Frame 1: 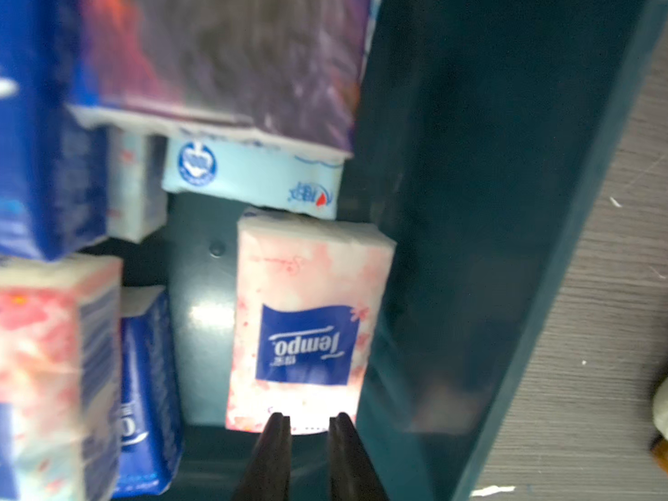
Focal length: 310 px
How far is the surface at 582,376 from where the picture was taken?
It's 0.172 m away.
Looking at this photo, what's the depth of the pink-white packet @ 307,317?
Close to 0.092 m.
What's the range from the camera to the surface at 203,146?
0.076 m.
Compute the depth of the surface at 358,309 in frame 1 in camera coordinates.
0.097 m or so.
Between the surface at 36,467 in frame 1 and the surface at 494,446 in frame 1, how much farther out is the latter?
The gap is 0.110 m.
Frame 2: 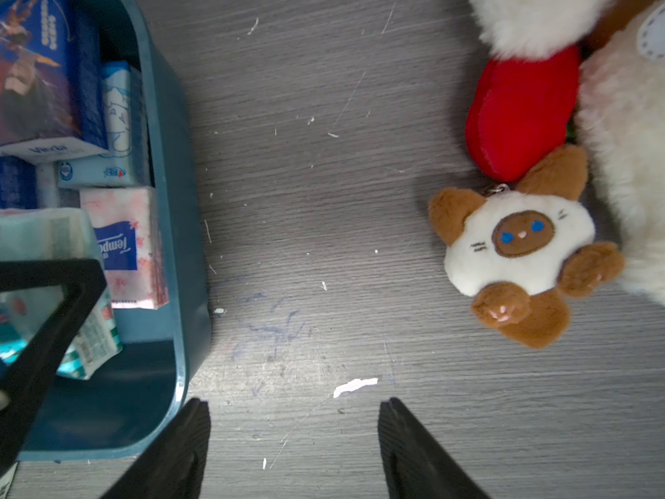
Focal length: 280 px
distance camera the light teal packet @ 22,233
The camera is 0.110 m from the light teal packet @ 22,233.
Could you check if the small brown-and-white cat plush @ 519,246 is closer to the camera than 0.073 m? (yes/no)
no
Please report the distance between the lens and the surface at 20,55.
It's 0.129 m away.
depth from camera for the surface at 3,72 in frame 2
The surface at 3,72 in frame 2 sits about 0.129 m away.
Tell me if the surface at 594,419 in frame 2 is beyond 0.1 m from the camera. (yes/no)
yes
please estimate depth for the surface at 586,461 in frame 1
Its depth is about 0.193 m.
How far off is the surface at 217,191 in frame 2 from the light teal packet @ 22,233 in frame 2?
That's roughly 0.108 m.
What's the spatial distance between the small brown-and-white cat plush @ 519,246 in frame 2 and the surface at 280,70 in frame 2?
Looks like 0.181 m.
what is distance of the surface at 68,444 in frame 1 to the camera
Approximately 0.071 m.
